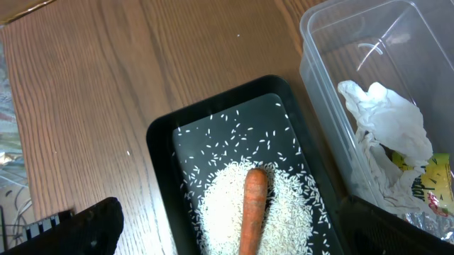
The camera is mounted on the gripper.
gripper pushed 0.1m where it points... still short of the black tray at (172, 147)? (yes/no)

yes

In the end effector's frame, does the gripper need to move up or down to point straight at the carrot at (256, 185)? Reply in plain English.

Go down.

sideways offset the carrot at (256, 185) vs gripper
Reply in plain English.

That's 0.032m right.

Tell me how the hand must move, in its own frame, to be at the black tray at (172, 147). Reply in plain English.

It's 0.077m left, 0.092m down and 0.203m forward.

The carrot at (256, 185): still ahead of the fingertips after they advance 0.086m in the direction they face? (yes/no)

yes

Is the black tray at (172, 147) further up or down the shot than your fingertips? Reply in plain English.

In the shot, the black tray at (172, 147) appears further up.

